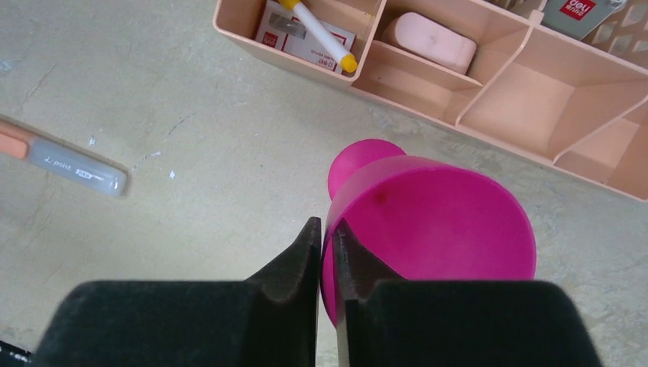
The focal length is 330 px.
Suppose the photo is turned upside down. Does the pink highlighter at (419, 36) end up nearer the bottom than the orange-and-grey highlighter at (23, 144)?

yes

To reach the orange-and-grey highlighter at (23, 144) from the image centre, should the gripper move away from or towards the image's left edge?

towards

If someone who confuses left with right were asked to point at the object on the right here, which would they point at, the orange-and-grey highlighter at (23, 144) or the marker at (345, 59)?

the orange-and-grey highlighter

